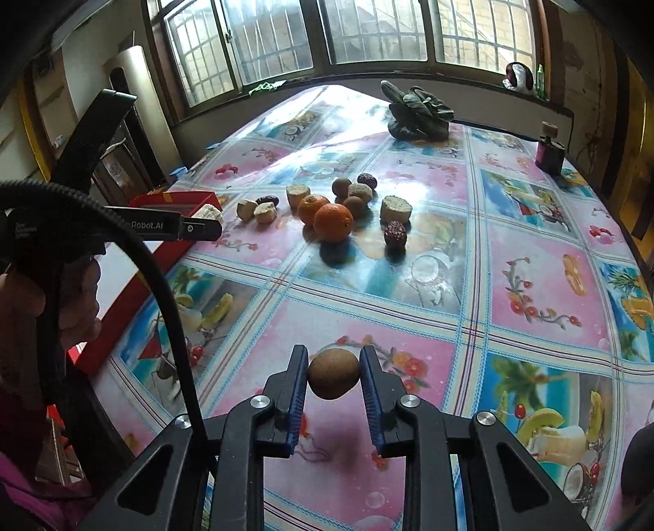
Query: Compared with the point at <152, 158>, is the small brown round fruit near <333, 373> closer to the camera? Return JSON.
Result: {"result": true}
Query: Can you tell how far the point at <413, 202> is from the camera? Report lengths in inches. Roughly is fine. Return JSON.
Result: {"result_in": 10}
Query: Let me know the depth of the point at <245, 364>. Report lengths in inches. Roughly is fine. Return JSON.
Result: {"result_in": 6}
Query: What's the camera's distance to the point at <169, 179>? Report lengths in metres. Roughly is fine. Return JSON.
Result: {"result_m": 1.54}
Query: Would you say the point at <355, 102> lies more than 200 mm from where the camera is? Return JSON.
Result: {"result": true}
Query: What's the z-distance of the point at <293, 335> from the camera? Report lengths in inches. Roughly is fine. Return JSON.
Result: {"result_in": 7}
